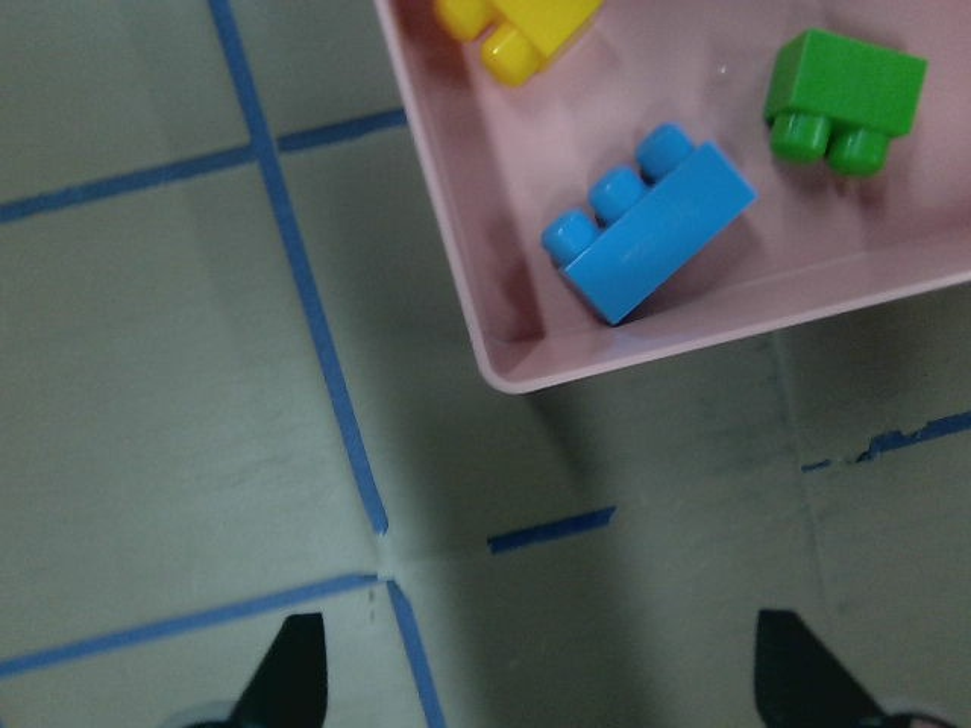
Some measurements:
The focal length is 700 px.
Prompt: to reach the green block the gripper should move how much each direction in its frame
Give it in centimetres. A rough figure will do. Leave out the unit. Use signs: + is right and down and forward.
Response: 16, -17, 20

